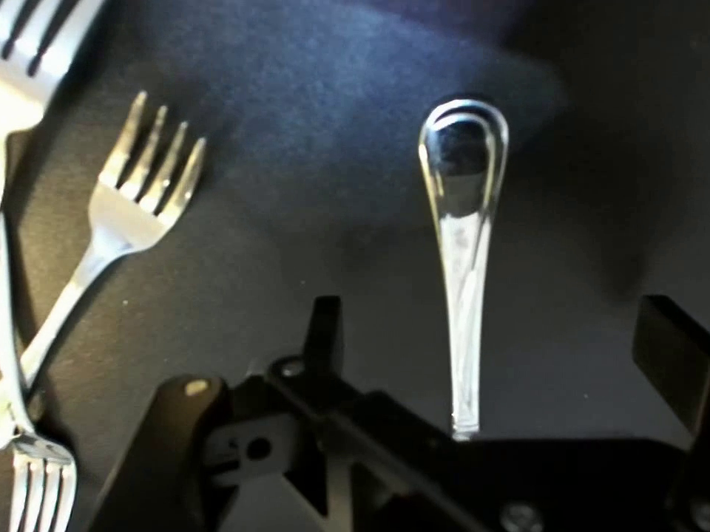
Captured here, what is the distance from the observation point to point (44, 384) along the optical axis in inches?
8.67

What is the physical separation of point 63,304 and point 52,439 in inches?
3.07

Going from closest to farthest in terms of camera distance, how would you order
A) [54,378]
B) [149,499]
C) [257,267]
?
[149,499] → [257,267] → [54,378]

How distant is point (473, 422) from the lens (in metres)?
0.195

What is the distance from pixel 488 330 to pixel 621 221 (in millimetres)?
54

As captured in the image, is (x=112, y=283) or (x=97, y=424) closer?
(x=112, y=283)

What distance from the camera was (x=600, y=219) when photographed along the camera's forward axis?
15.2cm

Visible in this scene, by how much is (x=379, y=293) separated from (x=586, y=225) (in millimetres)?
67

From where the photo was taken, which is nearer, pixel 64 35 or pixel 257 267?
pixel 64 35

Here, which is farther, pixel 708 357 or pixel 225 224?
pixel 225 224

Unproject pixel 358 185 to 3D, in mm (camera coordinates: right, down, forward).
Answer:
(1, -23, 158)

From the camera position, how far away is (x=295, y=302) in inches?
7.18

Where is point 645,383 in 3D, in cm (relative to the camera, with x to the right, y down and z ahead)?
(9.9, 4.0, 17.9)

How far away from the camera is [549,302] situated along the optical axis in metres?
0.168

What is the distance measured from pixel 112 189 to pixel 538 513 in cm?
15.0

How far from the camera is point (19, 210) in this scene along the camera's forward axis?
179mm

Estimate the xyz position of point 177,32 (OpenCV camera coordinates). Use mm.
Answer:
(-46, -60, 144)

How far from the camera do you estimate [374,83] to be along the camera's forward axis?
0.467ft

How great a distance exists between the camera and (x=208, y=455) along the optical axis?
0.098 meters

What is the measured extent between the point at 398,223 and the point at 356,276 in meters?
0.024

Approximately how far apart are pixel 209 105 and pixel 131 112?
2.3 cm

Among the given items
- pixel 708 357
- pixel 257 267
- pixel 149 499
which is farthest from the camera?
pixel 257 267

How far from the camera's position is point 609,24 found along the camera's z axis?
127mm
